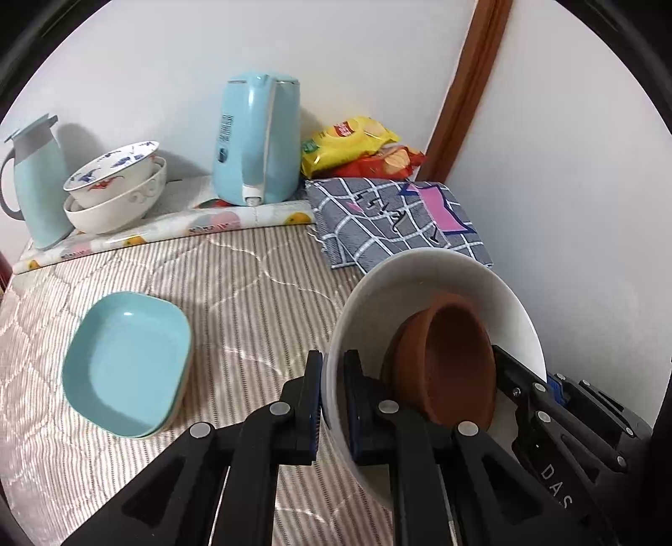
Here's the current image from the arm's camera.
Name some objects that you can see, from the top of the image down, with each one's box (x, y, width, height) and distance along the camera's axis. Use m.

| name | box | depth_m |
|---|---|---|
| light blue electric kettle | [212, 72, 89, 134] | 0.269 |
| yellow chip bag | [301, 116, 98, 62] | 0.390 |
| red snack bag | [321, 145, 104, 35] | 0.366 |
| gray checkered cloth | [306, 178, 186, 95] | 0.305 |
| brown bowl | [386, 293, 110, 137] | 0.124 |

